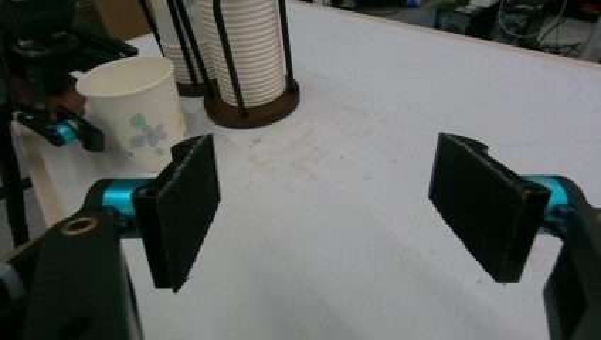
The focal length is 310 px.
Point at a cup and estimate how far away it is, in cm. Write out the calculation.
Pixel: (142, 123)
Edge pixels: (111, 131), (175, 82)
Span in the image = √((175 − 111)² + (131 − 82)²) = 81 px
Physical span ≈ 6.5 cm
Distance from the camera = focal length × physical span / span in the image = 310 × 6.5 / 81 = 24.9 cm
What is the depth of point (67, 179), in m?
0.274
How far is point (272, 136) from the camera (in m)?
0.297
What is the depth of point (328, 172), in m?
0.254
